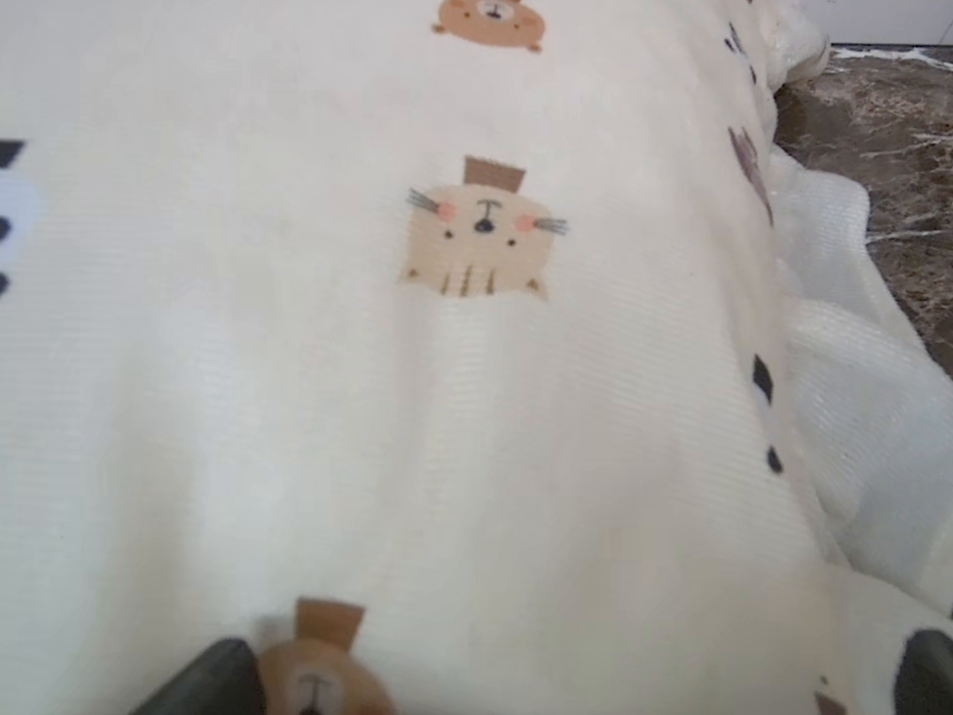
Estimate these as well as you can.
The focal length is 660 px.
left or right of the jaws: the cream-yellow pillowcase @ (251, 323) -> left
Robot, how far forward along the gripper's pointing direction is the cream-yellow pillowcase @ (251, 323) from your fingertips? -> 30 mm
